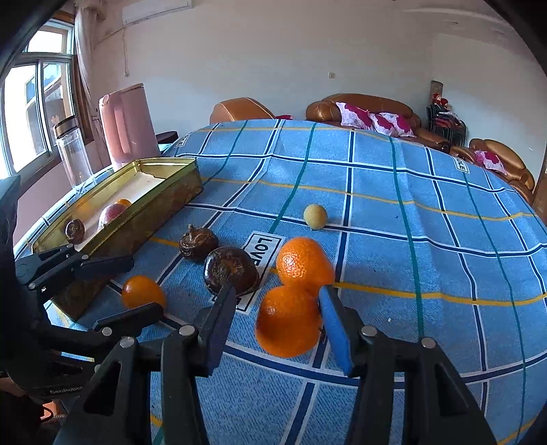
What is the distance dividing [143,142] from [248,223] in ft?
1.248

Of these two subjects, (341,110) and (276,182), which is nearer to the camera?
(276,182)

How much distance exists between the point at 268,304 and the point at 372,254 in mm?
128

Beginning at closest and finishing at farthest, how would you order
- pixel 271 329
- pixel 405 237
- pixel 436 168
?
1. pixel 271 329
2. pixel 405 237
3. pixel 436 168

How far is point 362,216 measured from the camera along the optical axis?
9.47 inches

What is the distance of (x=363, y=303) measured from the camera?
0.152 m

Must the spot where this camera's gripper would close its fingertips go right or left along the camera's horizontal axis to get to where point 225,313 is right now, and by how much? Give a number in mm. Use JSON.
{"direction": "left", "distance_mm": 26}

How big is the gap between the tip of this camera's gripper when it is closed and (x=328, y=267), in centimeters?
4.0

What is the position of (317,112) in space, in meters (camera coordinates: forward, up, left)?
(2.159, 1.469, -0.498)

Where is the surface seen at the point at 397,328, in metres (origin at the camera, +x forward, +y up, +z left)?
(0.130, -0.071, -0.093)

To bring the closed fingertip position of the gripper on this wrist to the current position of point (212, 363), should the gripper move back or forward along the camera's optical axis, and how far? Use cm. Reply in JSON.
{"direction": "back", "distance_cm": 6.2}

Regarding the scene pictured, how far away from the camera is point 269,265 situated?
7.49 inches

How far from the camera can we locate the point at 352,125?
1975mm

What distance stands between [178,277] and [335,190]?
231 millimetres

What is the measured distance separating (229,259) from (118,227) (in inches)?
5.54

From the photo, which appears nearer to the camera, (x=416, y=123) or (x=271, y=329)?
(x=271, y=329)

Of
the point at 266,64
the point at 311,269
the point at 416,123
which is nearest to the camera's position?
the point at 311,269

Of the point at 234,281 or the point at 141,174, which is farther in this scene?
the point at 141,174

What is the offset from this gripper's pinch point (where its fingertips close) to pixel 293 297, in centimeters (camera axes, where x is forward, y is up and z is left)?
(-1.4, 0.1, -0.9)

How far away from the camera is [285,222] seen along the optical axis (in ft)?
0.783

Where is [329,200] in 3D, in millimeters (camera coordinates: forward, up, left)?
(271, 47, -71)

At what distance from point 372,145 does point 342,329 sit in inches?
13.52

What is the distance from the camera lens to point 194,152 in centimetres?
41.5

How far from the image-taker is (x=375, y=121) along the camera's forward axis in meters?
2.001

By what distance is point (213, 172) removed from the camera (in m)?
0.364

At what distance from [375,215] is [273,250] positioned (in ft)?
0.447

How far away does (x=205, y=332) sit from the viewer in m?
0.075
